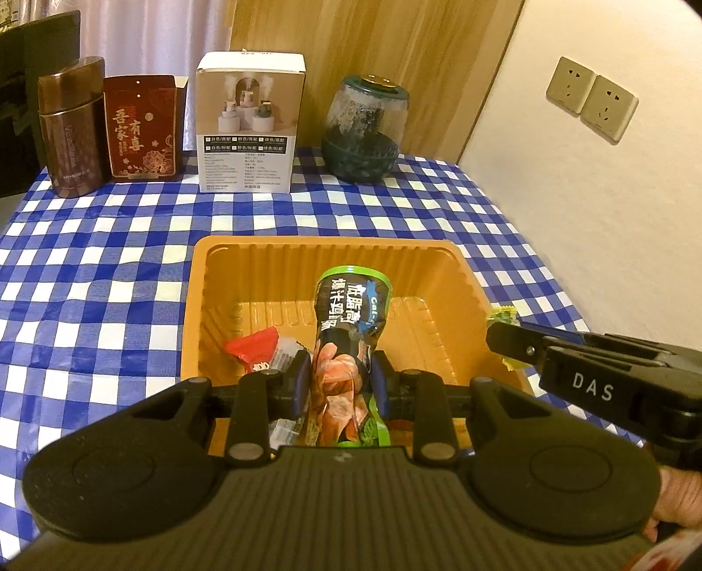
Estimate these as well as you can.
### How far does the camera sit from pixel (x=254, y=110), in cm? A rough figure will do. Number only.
35

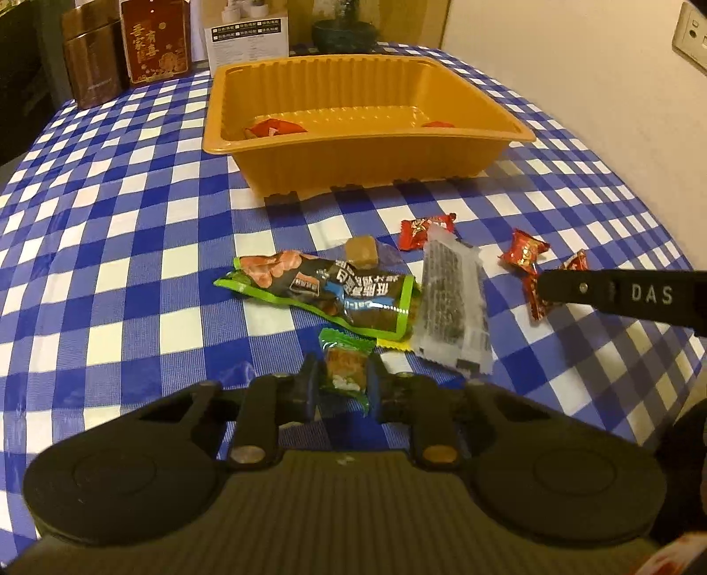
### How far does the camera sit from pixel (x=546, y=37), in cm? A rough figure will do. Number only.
38

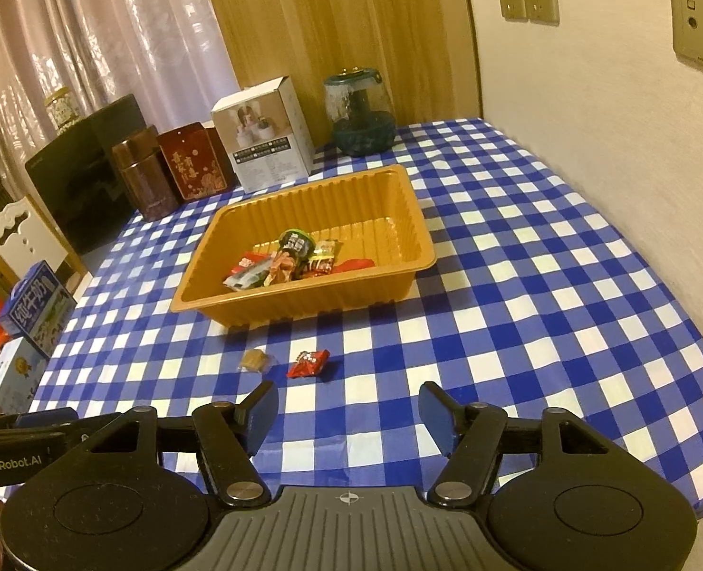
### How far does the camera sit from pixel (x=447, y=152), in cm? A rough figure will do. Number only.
60

